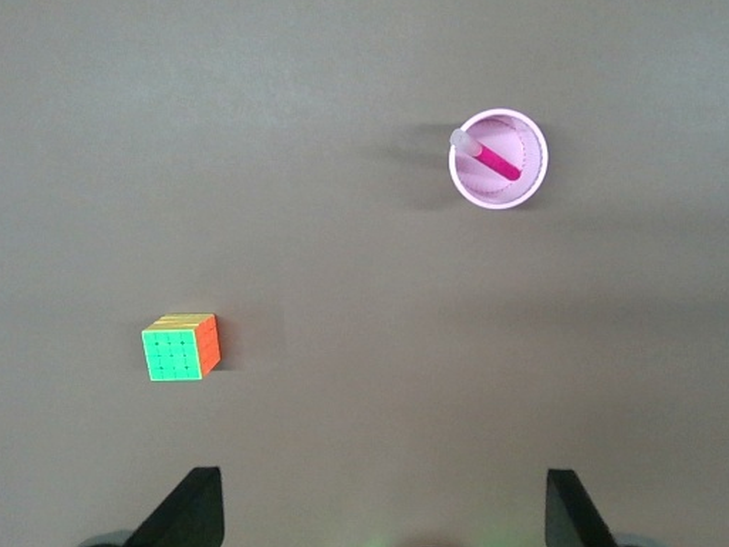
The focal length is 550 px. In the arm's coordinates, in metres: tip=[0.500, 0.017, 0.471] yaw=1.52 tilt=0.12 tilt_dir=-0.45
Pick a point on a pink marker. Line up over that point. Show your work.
Pink marker: at (463, 142)
Spot straight below the gripper: (429, 266)
Error right in the picture ≈ 0.036 m
Error up in the picture ≈ 0.128 m
Picture right, in the arm's axes = (cos(yaw), sin(yaw)) = (cos(1.52), sin(1.52)) = (0.051, 0.999)
Picture up, in the arm's axes = (-sin(yaw), cos(yaw)) = (-0.999, 0.051)
Move = error right * picture right + error up * picture up = 0.036 * (0.051, 0.999) + 0.128 * (-0.999, 0.051) = (-0.126, 0.042) m
New position = tip + move = (0.500, 0.017) + (-0.126, 0.042) = (0.374, 0.059) m
Distance to move = sqrt((-0.126)^2 + 0.042^2) = 0.133 m
Lined up to begin with (within 0.02 m)? 0.133 >= 0.02, so no
